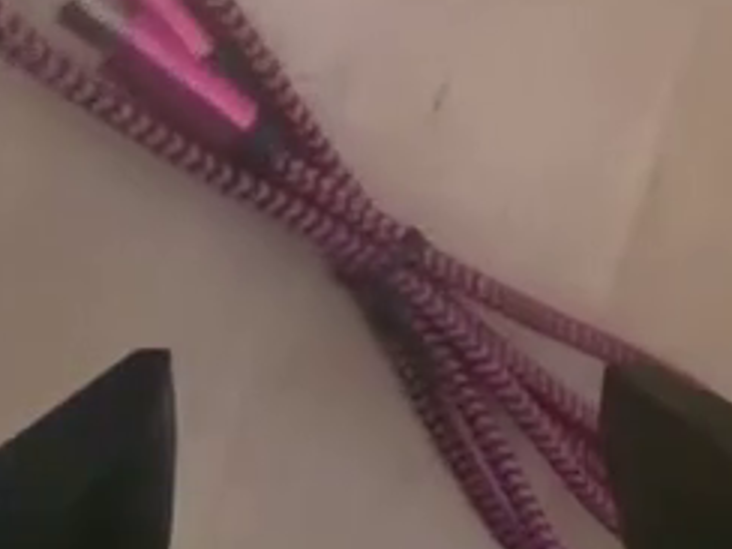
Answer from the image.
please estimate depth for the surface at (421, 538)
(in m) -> Approximately 0.139 metres.
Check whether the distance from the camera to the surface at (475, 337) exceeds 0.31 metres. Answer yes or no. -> No.
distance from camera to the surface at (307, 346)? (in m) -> Approximately 0.130 metres.
